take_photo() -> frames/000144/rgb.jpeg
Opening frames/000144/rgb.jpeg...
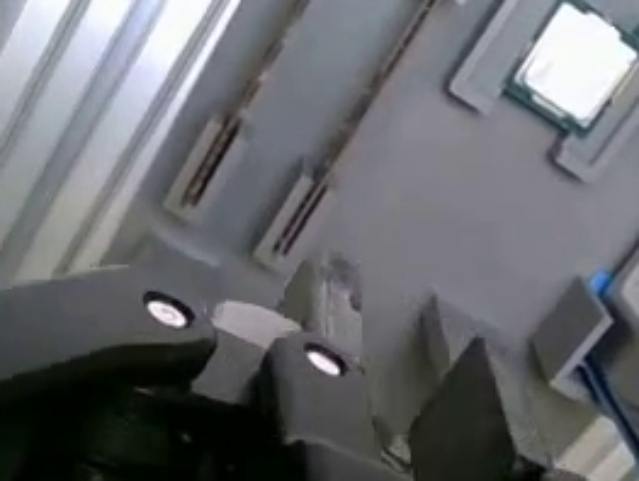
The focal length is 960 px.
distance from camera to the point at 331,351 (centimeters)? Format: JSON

{"estimate_cm": 11.6}

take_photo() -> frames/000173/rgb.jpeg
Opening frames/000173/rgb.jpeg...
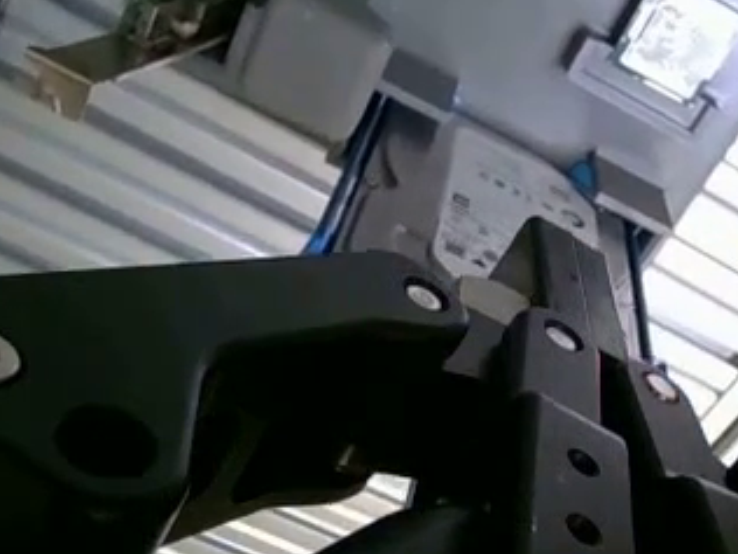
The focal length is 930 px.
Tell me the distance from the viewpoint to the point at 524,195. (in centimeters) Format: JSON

{"estimate_cm": 32.2}

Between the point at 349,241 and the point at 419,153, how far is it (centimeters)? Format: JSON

{"estimate_cm": 7.1}

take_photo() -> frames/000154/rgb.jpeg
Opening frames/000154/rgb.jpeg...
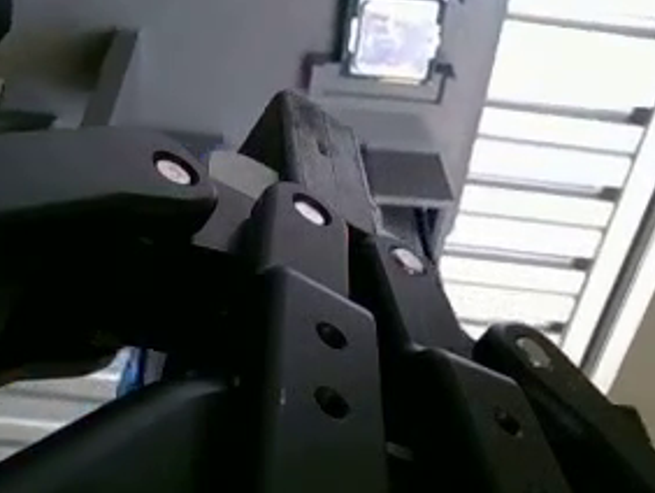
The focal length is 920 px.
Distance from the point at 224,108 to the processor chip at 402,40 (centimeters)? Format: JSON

{"estimate_cm": 7.8}

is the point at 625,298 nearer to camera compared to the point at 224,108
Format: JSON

{"estimate": false}

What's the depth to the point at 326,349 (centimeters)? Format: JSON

{"estimate_cm": 9.0}

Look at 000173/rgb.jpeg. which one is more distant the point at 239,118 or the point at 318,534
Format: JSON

{"estimate": "point at 318,534"}

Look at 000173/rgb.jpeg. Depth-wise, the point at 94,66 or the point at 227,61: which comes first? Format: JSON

{"estimate": "point at 94,66"}

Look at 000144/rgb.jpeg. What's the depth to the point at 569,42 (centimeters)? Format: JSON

{"estimate_cm": 33.0}

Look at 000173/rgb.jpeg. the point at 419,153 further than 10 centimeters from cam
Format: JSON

{"estimate": true}

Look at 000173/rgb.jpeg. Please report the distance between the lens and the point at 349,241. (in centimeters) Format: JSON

{"estimate_cm": 25.5}

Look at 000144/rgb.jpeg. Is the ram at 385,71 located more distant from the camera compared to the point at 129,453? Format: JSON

{"estimate": true}

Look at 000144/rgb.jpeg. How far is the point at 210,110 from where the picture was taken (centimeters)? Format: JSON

{"estimate_cm": 35.1}

